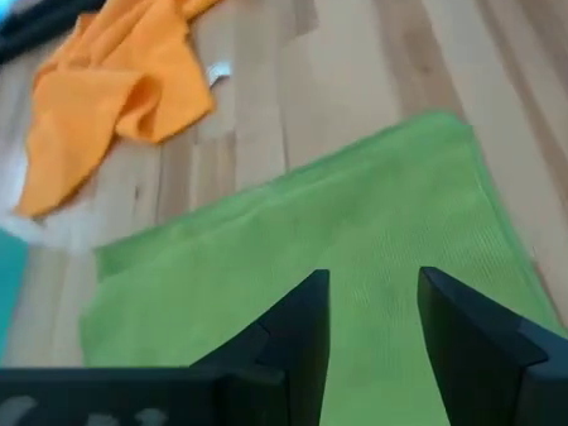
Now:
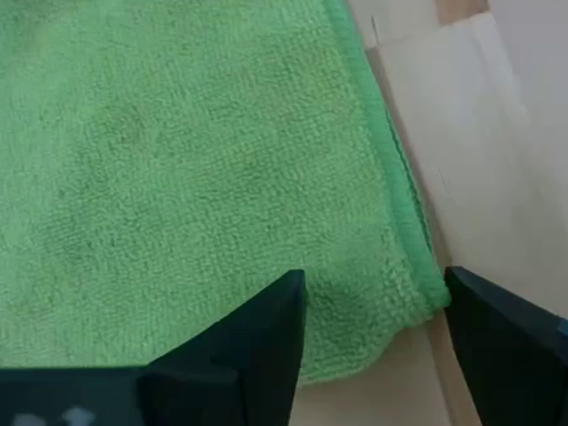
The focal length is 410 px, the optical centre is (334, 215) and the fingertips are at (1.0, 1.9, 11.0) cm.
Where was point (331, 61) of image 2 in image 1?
[511, 270]
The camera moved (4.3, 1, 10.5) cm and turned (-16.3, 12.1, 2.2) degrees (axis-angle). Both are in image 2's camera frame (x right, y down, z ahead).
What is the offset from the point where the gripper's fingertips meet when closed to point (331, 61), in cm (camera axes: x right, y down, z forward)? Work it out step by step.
Match in image 1: (511, 270)
Lens distortion: small
Without the rotation = (511, 270) rotated by (16.3, -12.1, -2.2) degrees = (415, 148)
Shift in y = 148 − 61 = 87 px
Pixels from centre = 148 − 215 = -67 px
Depth = (focal length × move down − pixels from centre × move ahead) / shift = (410 × 1 − (-67) × 10.5) / 87 = (410 − (-703.5)) / 87 = 1113.5 / 87 = 12.8 cm
Right of the camera = (x − centre x) × depth / focal length = (331 − 334) × 12.8 / 410 = -0.1 cm
Down from the camera = (y − centre y) × depth / focal length = (61 − 215) × 12.8 / 410 = -4.8 cm
Offset = (right, down, depth) − fingertips = (-0.1, -4.8, 12.8) − (1.0, 1.9, 11.0) = (-1.1, -6.7, 1.8) cm
Would closing now pinch that exact spot? no
